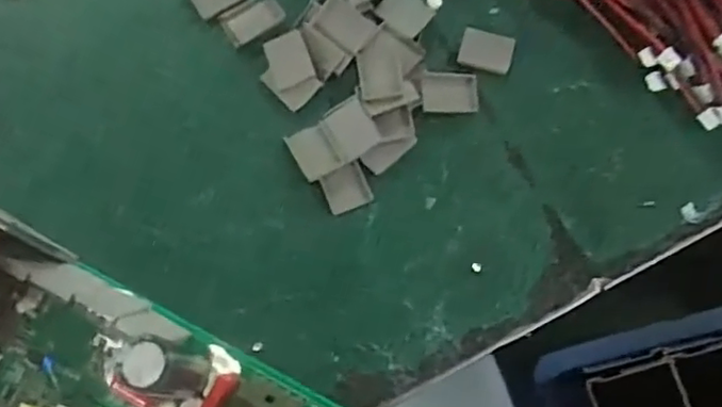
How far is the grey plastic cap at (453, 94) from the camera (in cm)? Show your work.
Edge pixels: (420, 92), (477, 92)
True size ~ 2.5 cm
Size in pixels = 477 - 420 = 57 px
Focal length ~ 680 px
Distance = focal length * true size / size in pixels = 680 * 2.5 / 57 = 29.8 cm
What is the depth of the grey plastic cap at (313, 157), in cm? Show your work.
Edge pixels: (299, 130), (325, 175)
True size ~ 2.2 cm
Size in pixels = sqrt((325 - 299)**2 + (175 - 130)**2) = 52 px
Distance = focal length * true size / size in pixels = 680 * 2.2 / 52 = 28.8 cm
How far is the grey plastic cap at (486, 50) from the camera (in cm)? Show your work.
Edge pixels: (460, 44), (512, 58)
True size ~ 2.4 cm
Size in pixels = sqrt((512 - 460)**2 + (58 - 44)**2) = 54 px
Distance = focal length * true size / size in pixels = 680 * 2.4 / 54 = 30.2 cm
